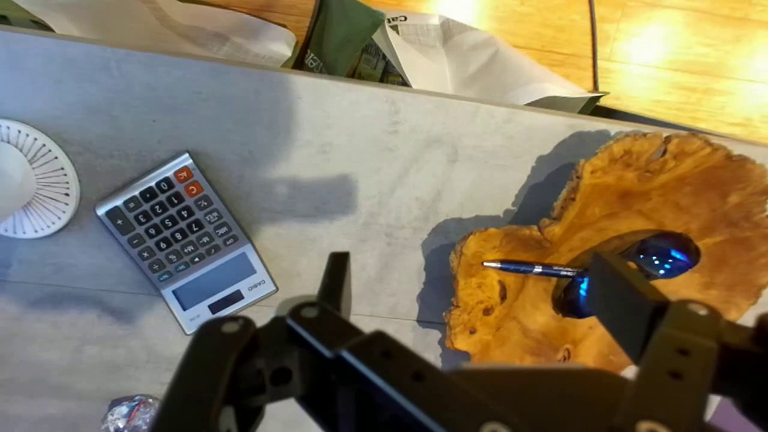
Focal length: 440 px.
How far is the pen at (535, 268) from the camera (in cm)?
41.7
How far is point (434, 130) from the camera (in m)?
0.376
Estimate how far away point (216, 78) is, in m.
0.348
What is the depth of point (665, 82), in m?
1.099
